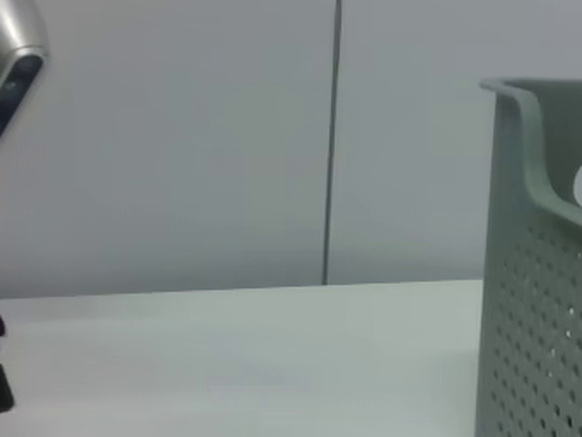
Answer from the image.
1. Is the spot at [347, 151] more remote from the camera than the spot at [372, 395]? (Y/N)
Y
